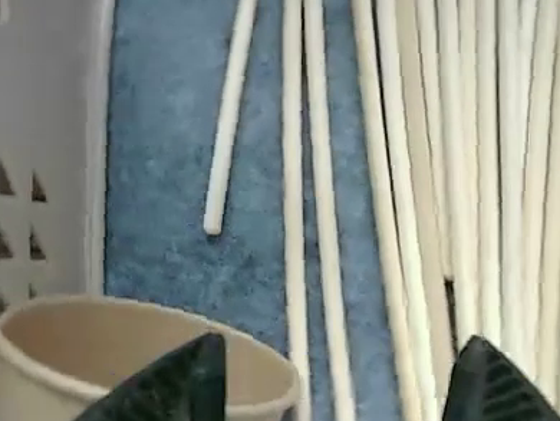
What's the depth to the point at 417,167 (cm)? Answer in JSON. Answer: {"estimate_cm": 18.6}
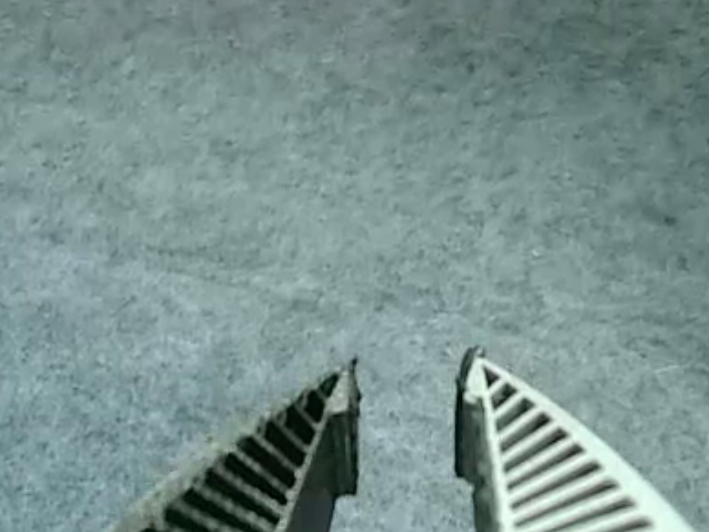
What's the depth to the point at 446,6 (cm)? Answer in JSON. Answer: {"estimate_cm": 31.0}
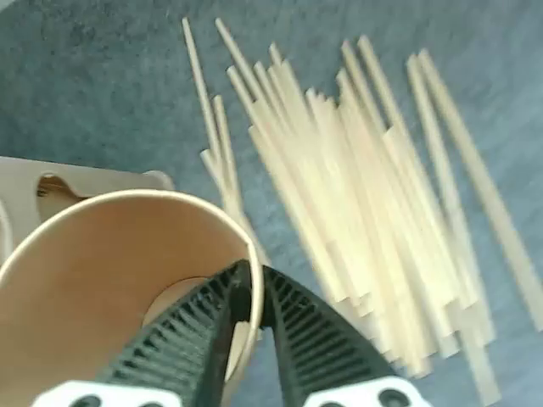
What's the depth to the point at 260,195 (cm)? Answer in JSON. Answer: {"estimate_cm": 29.8}
